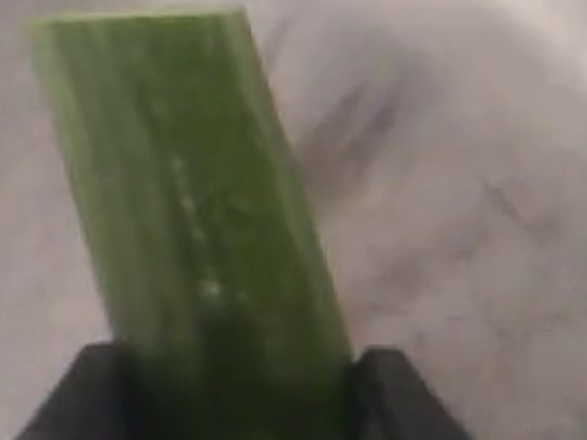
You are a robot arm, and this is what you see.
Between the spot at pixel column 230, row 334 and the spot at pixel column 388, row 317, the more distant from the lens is the spot at pixel column 388, row 317.
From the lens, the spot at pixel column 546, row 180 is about 17.2 cm away.
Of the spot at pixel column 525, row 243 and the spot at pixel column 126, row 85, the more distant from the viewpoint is the spot at pixel column 525, row 243.
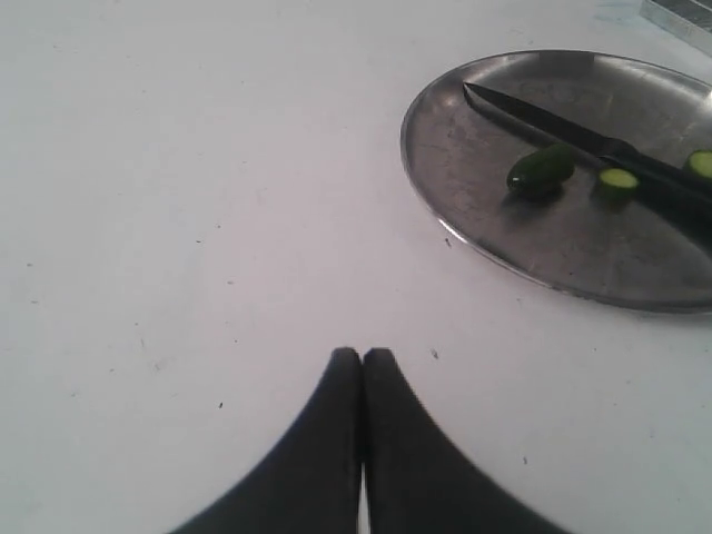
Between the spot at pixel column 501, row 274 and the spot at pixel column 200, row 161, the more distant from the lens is the spot at pixel column 200, row 161.
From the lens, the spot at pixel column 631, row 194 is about 33.0 cm away.
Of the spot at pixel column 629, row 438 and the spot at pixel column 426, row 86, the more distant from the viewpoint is the spot at pixel column 426, row 86.
